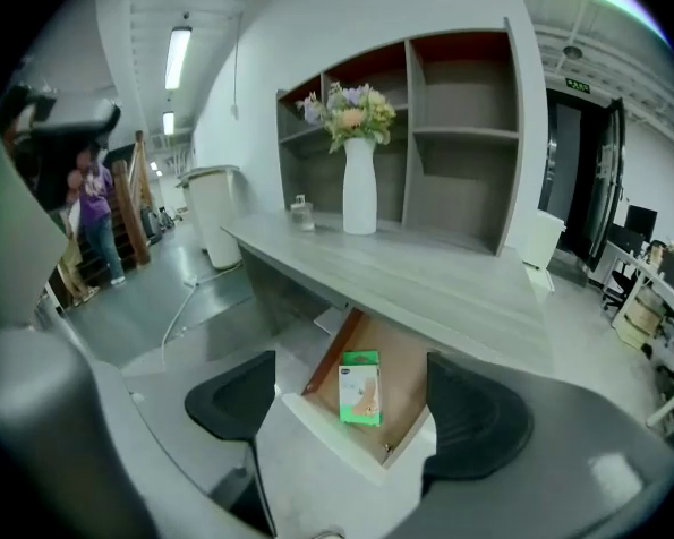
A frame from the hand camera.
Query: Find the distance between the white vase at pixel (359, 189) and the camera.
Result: 39.1cm
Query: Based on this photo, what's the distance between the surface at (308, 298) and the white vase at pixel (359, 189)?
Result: 66.3cm
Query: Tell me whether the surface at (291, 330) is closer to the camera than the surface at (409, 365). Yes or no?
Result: no
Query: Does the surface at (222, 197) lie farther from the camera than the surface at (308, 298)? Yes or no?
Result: yes
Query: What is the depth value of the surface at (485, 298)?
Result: 20.0cm
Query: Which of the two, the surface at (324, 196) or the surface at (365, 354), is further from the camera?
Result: the surface at (324, 196)
